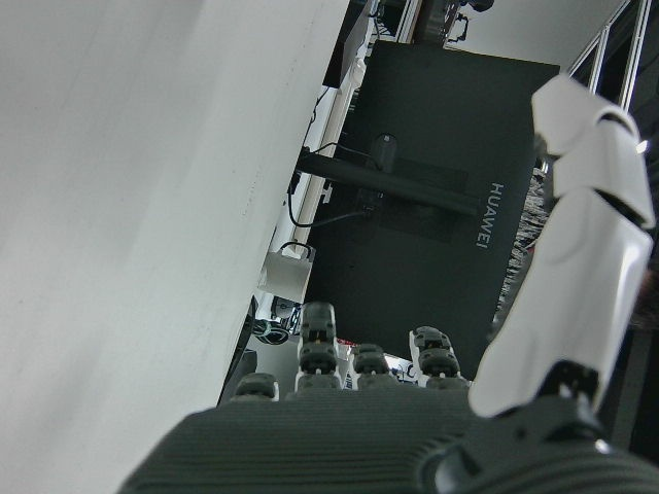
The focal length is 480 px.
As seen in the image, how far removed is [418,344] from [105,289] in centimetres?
18.0

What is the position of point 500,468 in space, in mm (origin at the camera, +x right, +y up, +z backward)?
(25, -32, -71)

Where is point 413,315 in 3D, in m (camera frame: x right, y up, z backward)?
(0.134, -0.106, -0.779)

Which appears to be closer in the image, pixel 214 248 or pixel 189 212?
pixel 189 212

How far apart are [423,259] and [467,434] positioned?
2.324 ft

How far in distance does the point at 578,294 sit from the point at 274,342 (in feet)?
2.372

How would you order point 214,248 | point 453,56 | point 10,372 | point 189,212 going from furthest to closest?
point 453,56 → point 214,248 → point 189,212 → point 10,372

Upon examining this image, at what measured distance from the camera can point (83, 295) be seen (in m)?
0.257

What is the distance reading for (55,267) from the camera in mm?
228

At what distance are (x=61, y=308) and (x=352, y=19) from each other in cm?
67.7

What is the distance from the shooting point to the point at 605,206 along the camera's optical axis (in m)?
0.089

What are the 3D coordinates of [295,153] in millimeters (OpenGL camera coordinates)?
(-45, 121, -596)

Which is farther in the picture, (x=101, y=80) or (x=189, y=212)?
(x=189, y=212)

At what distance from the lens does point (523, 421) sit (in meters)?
0.078

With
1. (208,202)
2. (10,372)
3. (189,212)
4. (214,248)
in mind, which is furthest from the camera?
(214,248)

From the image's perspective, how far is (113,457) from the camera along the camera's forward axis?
0.345 metres

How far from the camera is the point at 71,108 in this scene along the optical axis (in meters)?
0.210

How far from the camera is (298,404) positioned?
9.4 centimetres

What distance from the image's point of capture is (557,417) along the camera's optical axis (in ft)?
0.245

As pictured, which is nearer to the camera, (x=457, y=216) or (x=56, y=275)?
(x=56, y=275)

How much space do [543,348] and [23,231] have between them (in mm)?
208

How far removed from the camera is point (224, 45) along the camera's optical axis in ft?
1.097

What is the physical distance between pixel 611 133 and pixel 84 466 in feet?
1.129
